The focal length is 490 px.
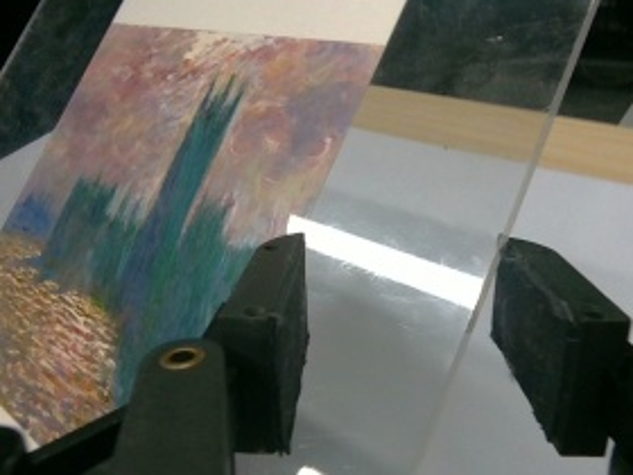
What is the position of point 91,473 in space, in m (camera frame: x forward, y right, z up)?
(0.064, -0.028, -0.030)

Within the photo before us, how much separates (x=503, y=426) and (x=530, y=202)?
0.505 feet

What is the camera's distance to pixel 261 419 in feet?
0.24

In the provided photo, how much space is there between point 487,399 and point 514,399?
1.2 cm

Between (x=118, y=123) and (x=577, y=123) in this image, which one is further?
(x=577, y=123)

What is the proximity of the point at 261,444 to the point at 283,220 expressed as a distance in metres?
0.07

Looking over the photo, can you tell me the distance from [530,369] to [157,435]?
58mm

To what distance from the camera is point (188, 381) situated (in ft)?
0.20

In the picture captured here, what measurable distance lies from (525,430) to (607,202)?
0.16m

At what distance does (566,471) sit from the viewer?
7.33 inches

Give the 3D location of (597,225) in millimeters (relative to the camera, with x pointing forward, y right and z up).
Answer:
(275, 166, 7)

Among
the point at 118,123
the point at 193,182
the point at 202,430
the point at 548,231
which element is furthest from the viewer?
the point at 548,231

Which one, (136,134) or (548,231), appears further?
(548,231)

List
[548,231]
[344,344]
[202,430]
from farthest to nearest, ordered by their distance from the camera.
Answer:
[548,231], [344,344], [202,430]

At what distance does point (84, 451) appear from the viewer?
0.06 metres

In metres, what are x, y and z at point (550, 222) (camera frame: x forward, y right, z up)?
(0.288, 0.143, 0.009)

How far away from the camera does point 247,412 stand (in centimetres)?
7.2

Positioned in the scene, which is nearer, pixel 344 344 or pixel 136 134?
pixel 344 344

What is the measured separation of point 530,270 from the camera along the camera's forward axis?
0.08 m

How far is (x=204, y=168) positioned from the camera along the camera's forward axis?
16.0cm

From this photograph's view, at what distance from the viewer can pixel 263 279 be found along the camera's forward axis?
0.08m

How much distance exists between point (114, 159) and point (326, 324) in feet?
0.38

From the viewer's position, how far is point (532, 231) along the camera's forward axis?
0.28 m
